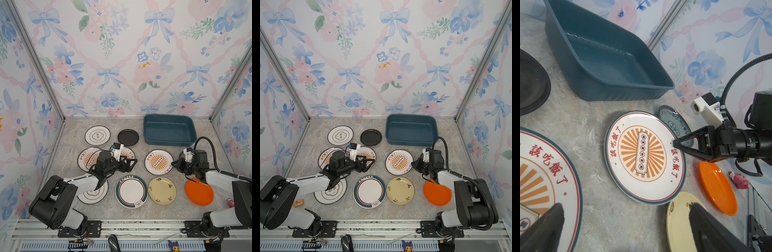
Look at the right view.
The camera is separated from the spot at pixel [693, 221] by nine centimetres.
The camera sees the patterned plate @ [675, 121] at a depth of forty-nine centimetres.
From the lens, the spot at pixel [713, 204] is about thirty-eight centimetres away.
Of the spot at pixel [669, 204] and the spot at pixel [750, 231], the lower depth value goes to the spot at pixel [669, 204].
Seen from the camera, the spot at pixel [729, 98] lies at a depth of sixty-three centimetres.
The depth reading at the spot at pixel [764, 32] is fifty-five centimetres.
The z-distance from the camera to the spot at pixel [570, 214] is fifteen centimetres.
